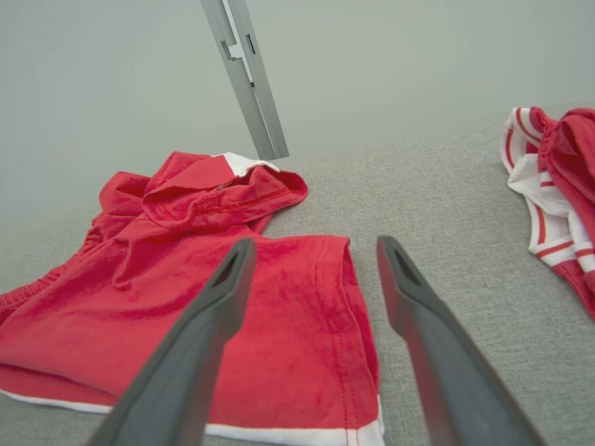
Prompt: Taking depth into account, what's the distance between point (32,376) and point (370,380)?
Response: 220 millimetres.

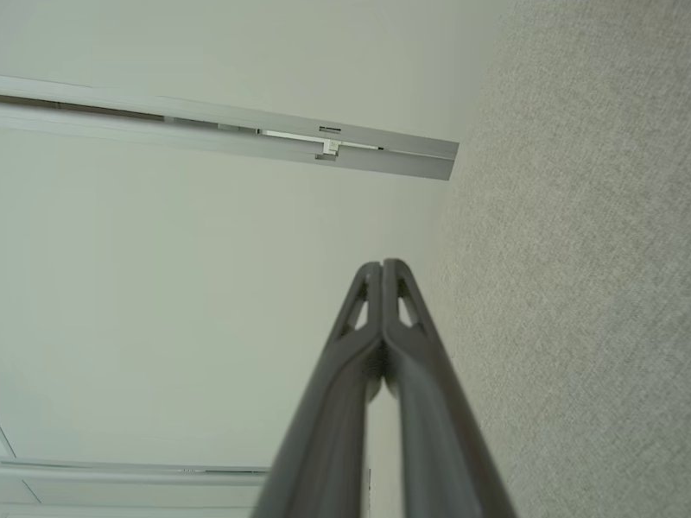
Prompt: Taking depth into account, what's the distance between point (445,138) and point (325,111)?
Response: 209 millimetres.

